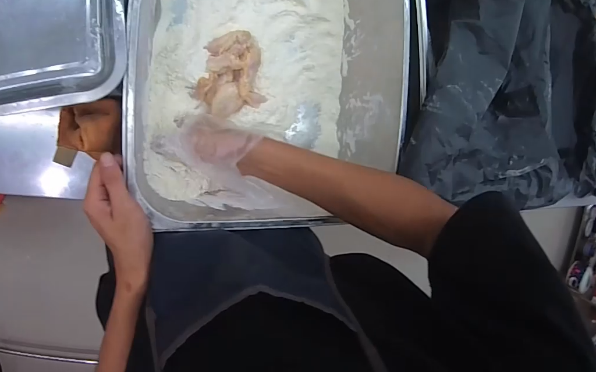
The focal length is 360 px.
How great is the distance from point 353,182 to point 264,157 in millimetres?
97

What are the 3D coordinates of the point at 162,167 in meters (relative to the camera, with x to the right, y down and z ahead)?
(-0.157, -0.021, 0.399)

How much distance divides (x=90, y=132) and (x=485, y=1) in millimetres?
503

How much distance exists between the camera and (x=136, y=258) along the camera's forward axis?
0.31 metres

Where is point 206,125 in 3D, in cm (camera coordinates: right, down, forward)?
(-10.3, -6.9, 39.6)

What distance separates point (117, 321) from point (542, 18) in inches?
31.45

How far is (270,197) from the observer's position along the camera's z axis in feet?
1.35

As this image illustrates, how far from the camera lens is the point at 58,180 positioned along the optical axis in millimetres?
420

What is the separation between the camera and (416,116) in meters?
0.43

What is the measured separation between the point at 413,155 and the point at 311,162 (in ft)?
0.43

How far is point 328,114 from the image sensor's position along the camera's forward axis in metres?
0.54

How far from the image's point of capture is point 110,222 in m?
0.30

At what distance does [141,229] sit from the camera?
1.013 ft

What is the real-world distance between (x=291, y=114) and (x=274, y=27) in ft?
0.43

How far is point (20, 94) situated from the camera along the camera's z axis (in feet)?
0.90

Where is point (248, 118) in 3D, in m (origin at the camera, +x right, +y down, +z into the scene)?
(-0.068, -0.095, 0.494)

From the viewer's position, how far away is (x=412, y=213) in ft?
1.17

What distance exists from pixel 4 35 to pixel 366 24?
1.505 feet
